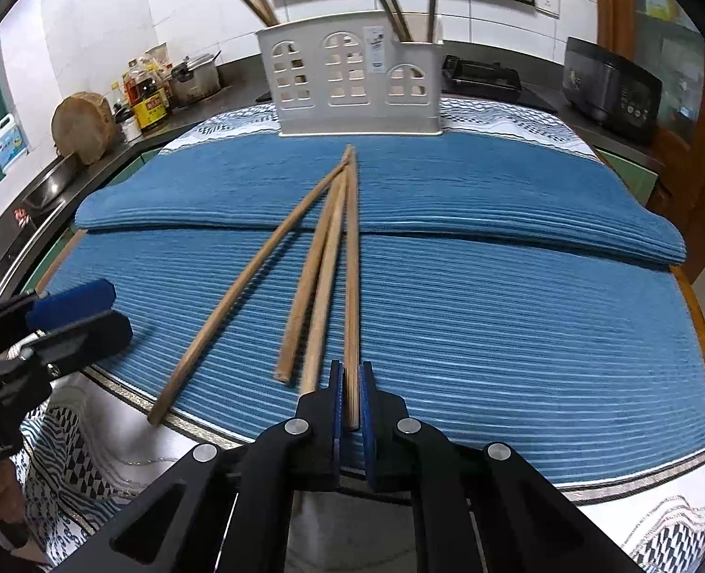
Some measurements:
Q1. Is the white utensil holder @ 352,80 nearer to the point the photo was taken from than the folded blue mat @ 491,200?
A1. no

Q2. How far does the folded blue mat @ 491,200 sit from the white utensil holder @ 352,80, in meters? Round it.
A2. 0.19

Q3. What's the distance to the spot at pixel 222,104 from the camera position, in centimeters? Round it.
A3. 70

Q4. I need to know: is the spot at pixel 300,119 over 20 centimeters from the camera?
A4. yes

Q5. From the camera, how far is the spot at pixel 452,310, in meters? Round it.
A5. 0.15

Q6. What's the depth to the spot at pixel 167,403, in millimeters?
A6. 122

